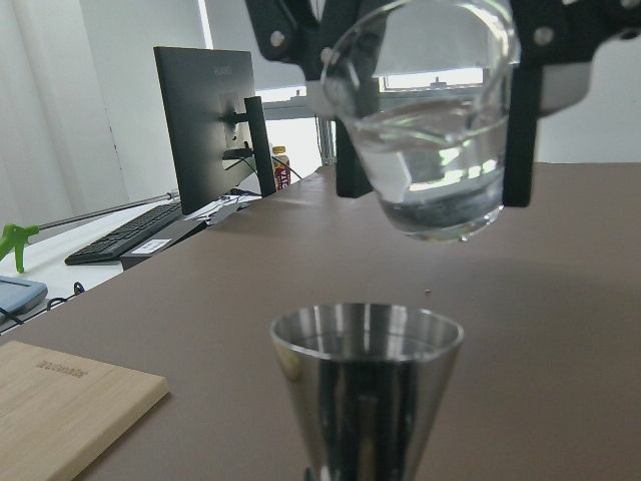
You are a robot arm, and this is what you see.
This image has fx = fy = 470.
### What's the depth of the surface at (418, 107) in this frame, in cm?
12.2

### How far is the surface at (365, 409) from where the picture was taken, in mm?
99

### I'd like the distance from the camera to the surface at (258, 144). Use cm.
113.1

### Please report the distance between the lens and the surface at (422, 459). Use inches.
13.4

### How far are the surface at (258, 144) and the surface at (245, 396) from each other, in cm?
80.1

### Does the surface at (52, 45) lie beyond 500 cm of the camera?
No.

